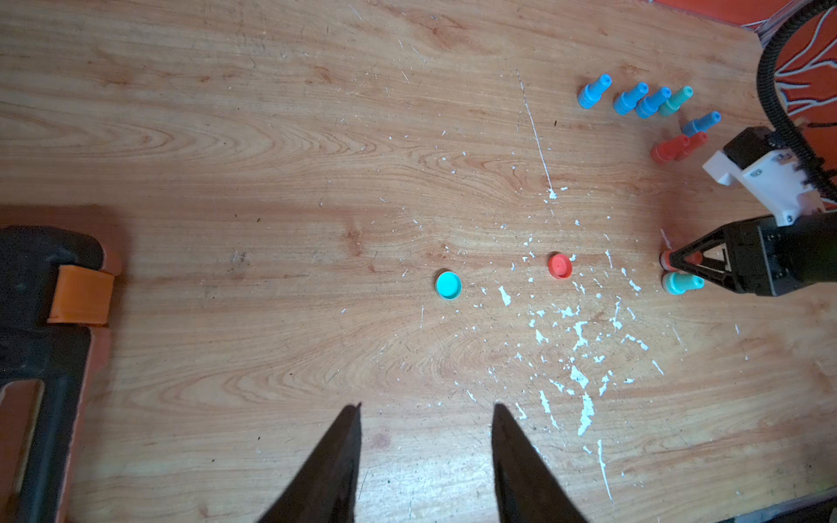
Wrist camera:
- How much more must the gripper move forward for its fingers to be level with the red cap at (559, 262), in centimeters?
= 23
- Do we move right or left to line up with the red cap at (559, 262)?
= right
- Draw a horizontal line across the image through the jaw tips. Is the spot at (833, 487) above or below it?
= below
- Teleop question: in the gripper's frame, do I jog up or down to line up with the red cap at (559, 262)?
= down
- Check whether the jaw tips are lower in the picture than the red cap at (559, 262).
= yes
